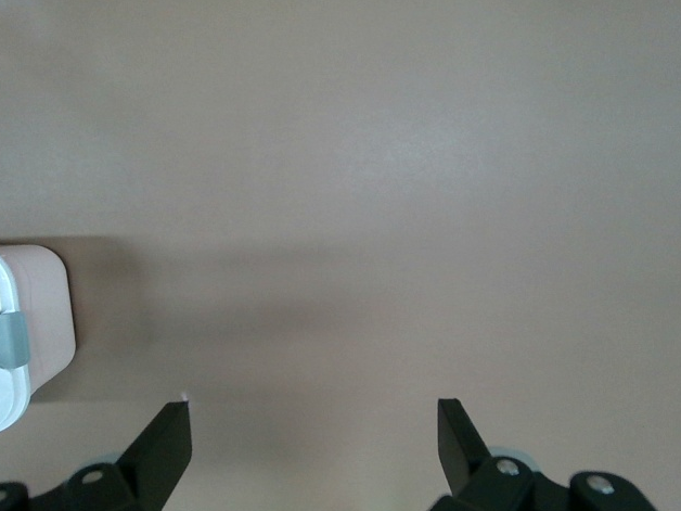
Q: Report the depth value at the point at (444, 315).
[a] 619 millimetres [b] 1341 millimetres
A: [a] 619 millimetres
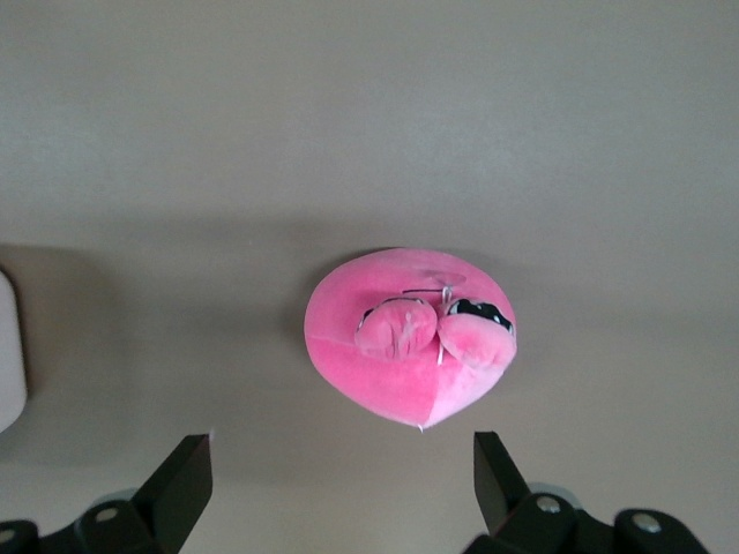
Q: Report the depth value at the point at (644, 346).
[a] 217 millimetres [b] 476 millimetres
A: [b] 476 millimetres
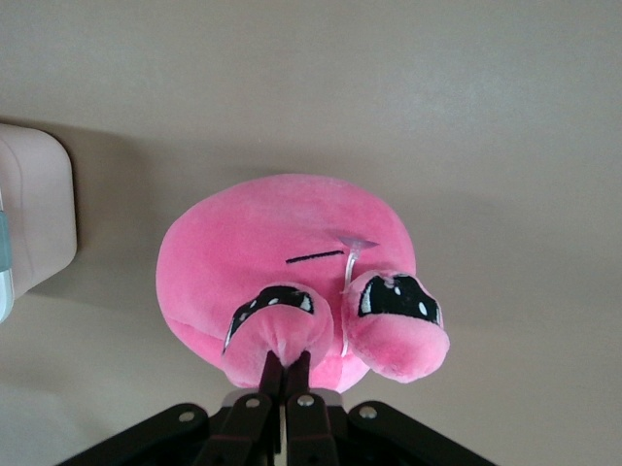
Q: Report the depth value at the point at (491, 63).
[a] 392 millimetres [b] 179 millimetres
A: [a] 392 millimetres
